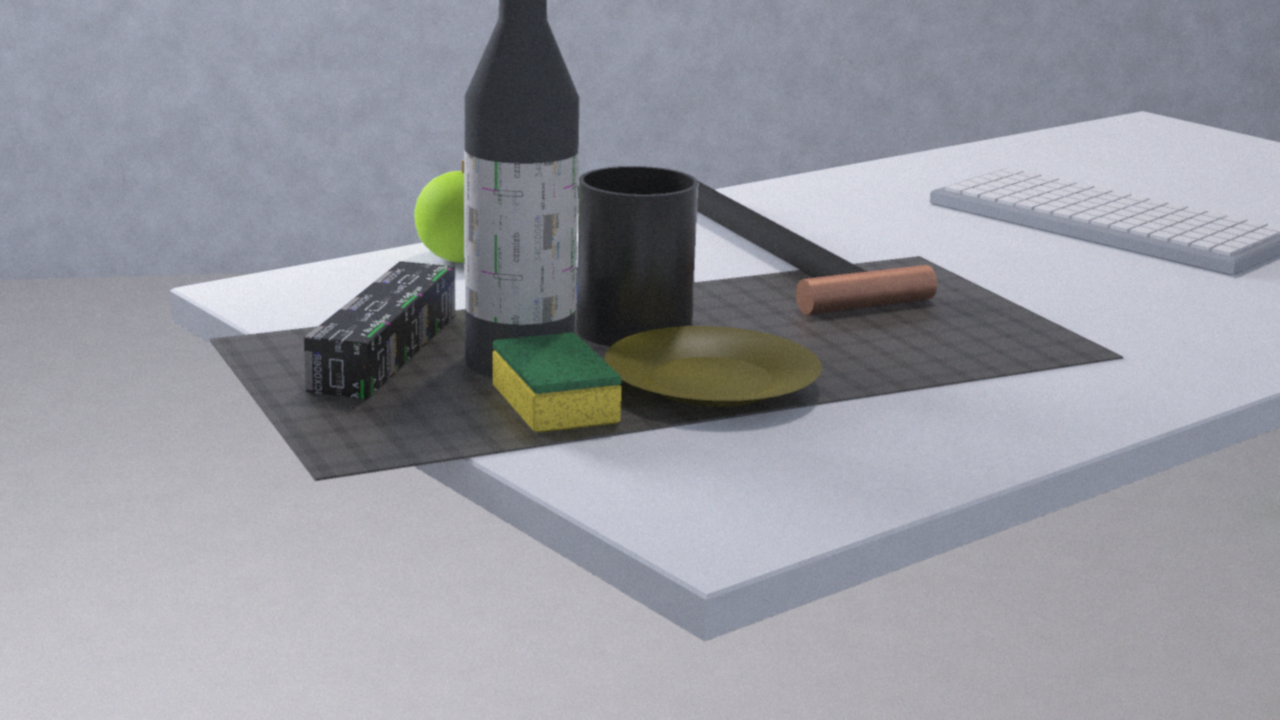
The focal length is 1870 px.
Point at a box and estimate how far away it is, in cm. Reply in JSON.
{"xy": [379, 330], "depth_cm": 123.5}
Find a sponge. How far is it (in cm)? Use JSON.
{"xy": [556, 382], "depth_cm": 117.3}
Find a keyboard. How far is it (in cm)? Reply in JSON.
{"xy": [1115, 219], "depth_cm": 164.3}
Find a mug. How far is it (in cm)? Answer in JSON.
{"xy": [635, 251], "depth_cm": 130.7}
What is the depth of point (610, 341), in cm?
133.4
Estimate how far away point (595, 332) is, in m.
1.338
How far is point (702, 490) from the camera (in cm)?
110.8
